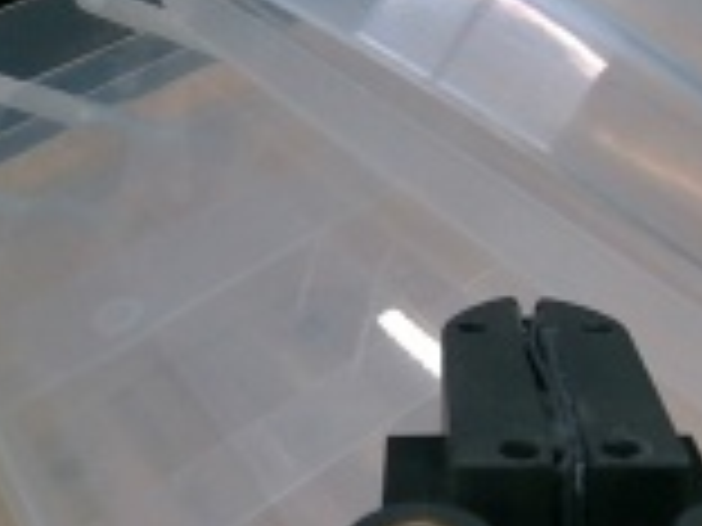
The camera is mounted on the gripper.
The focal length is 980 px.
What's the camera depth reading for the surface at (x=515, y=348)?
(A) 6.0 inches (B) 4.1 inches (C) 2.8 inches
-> B
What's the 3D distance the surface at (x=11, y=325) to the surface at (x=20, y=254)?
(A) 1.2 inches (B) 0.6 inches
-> A
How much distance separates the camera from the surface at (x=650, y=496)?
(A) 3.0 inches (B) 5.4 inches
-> A
